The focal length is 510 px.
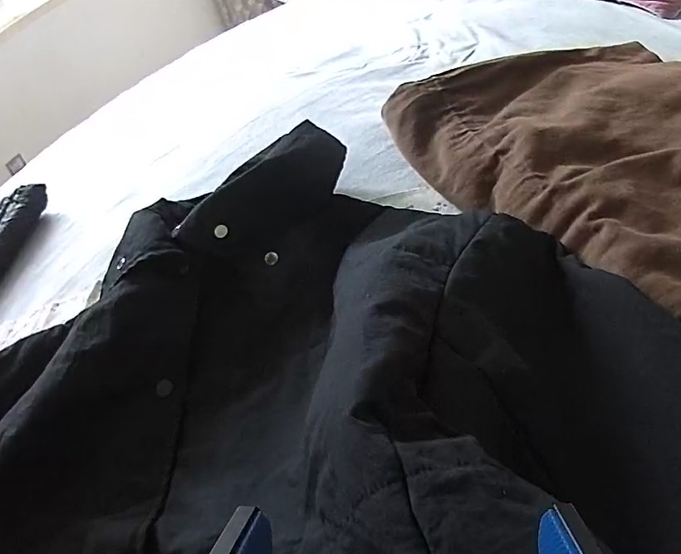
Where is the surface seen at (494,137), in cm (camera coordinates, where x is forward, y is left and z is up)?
(43.4, -13.3, 12.9)

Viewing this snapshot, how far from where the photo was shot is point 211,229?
0.42 meters

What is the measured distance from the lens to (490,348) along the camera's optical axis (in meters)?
0.24

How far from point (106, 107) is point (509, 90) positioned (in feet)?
3.93

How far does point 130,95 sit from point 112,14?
44.74 inches

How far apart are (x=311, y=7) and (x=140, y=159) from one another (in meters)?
0.84

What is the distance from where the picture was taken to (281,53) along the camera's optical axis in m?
1.04

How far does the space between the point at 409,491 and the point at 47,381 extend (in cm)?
31.7

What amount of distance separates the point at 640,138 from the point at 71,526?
560mm

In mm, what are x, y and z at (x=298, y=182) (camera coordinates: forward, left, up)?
(450, 38, 85)

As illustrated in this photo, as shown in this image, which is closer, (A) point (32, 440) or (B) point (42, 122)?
(A) point (32, 440)

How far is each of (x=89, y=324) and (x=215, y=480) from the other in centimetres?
17.0

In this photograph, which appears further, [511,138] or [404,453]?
[511,138]

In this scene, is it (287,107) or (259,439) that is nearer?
(259,439)

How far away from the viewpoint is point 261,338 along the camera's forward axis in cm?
36.4

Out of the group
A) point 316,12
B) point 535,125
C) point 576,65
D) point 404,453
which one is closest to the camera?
point 404,453

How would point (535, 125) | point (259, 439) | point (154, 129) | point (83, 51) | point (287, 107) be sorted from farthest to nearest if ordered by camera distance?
1. point (83, 51)
2. point (154, 129)
3. point (287, 107)
4. point (535, 125)
5. point (259, 439)

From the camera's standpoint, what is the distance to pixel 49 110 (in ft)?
6.56

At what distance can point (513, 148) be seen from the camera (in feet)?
1.34

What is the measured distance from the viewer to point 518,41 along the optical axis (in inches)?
29.60

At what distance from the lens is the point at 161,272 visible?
0.39m

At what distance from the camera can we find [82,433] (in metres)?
0.33

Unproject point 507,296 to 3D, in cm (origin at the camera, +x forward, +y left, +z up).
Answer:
(27.2, -9.2, -0.9)
